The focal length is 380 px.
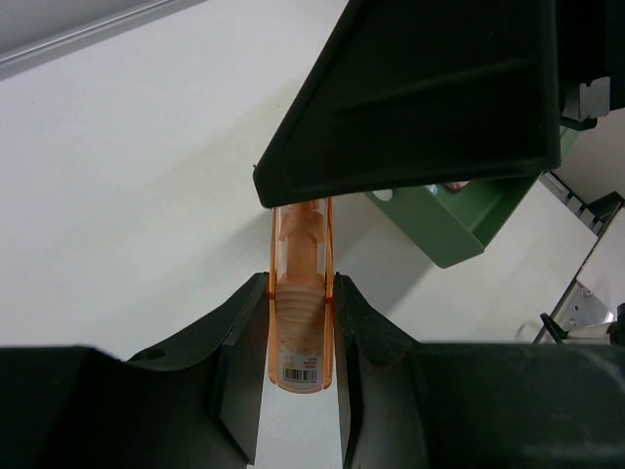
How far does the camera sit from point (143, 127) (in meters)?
0.487

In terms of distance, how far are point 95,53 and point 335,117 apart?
550 millimetres

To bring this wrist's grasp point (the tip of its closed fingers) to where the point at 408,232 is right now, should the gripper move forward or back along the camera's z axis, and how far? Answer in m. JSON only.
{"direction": "forward", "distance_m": 0.194}

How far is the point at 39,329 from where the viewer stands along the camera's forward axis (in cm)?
37.6

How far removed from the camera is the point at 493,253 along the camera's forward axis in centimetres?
55.3

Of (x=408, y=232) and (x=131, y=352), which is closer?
(x=408, y=232)

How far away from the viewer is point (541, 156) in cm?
8.5

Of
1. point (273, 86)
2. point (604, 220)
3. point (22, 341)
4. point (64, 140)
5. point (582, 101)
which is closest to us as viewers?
point (582, 101)

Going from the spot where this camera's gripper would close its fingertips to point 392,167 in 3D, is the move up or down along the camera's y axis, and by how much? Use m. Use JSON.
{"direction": "up", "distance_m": 0.037}

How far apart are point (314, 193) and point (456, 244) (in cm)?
22.9

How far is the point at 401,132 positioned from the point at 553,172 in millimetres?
717

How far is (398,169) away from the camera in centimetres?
10.3

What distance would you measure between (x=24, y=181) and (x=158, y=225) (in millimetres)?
153

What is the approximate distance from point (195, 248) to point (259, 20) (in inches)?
15.65

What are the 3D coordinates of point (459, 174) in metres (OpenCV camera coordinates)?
(0.036, -0.015, 0.095)

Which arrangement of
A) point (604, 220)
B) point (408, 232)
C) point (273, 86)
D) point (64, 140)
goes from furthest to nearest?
point (604, 220) > point (273, 86) > point (64, 140) > point (408, 232)

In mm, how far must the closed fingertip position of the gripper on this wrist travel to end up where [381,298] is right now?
349

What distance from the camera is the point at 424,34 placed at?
9.1cm

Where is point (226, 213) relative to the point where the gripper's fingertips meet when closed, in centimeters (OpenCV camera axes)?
(-10.4, -4.5, 32.2)

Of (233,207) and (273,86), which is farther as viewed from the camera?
(273,86)

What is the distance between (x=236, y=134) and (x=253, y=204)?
10.7cm

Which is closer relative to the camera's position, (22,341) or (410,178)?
(410,178)

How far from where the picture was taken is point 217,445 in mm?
69

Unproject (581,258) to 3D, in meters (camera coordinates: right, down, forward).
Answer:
(0.415, 0.037, 0.592)

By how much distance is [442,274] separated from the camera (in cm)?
51.8

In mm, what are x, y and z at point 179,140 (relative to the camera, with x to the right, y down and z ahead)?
(-177, -122, 493)

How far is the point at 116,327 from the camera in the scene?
1.292ft
